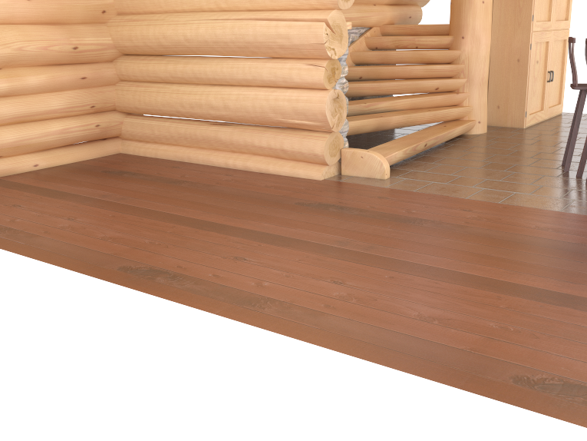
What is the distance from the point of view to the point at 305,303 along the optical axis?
3846 mm

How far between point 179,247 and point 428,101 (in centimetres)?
497

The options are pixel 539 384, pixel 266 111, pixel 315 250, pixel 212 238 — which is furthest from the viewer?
pixel 266 111

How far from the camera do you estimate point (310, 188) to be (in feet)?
21.3

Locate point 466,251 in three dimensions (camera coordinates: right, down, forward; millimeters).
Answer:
(1182, 213, 4620)

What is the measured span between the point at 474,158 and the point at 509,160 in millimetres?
378

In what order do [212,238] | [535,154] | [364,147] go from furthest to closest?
[364,147] → [535,154] → [212,238]

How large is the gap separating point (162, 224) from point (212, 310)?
1824mm

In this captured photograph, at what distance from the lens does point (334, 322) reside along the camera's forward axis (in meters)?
3.60

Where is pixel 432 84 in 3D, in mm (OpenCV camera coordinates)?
(1828, -1792, 8938)

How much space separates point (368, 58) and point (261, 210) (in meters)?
4.18

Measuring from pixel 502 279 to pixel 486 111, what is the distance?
18.8ft

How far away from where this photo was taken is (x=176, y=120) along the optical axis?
8096 mm

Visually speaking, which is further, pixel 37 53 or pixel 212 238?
pixel 37 53

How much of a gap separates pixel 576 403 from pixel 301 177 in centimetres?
450

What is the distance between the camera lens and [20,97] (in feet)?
24.6

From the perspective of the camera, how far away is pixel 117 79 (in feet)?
27.7

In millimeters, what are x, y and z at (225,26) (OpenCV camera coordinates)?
(-692, -1988, 7051)

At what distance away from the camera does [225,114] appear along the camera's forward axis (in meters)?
7.44

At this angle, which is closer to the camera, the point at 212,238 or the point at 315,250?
the point at 315,250

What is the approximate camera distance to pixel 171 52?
7.76 metres

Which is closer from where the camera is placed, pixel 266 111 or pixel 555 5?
pixel 266 111

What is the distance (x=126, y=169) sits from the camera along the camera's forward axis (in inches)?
300
